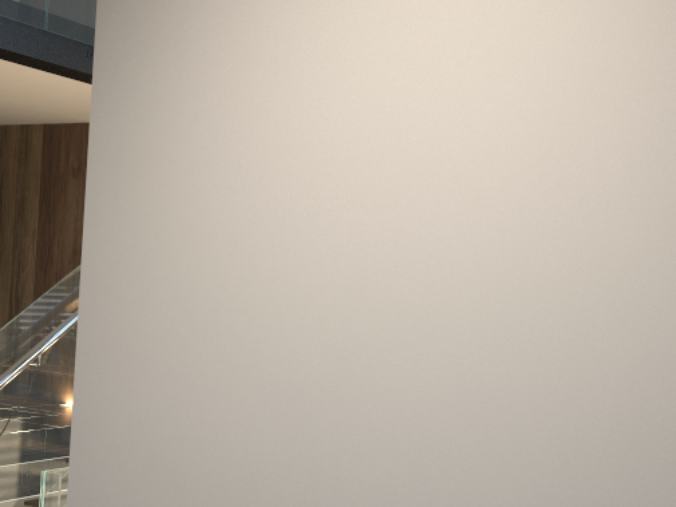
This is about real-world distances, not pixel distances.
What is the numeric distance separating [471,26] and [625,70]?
0.63 feet

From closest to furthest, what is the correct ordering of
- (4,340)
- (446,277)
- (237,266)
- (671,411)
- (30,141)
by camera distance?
(671,411) → (446,277) → (237,266) → (4,340) → (30,141)

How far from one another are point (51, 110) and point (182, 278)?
365 inches

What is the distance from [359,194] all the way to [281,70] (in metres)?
0.20

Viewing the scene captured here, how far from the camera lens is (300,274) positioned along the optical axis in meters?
1.50

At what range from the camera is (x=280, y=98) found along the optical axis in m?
1.53

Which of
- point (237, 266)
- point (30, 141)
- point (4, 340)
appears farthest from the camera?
point (30, 141)

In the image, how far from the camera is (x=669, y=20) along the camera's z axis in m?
1.32

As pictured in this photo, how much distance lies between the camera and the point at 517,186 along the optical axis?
4.53 ft

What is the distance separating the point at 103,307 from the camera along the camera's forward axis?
1638 mm

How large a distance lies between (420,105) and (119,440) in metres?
0.62

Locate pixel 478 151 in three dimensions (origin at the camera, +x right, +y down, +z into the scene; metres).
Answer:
(0.16, -0.12, 1.40)

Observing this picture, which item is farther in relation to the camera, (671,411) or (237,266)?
(237,266)

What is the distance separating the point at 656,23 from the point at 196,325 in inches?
26.9

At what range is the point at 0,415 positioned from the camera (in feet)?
17.5

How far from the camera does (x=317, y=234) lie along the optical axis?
4.90ft

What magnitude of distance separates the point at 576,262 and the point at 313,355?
1.14ft

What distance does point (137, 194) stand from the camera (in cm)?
162

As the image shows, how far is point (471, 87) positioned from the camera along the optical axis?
1413 mm

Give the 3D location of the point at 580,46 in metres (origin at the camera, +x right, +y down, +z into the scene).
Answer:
(0.27, -0.23, 1.36)

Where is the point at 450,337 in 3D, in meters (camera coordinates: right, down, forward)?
(0.13, 0.10, 1.41)

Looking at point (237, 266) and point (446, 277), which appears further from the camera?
point (237, 266)
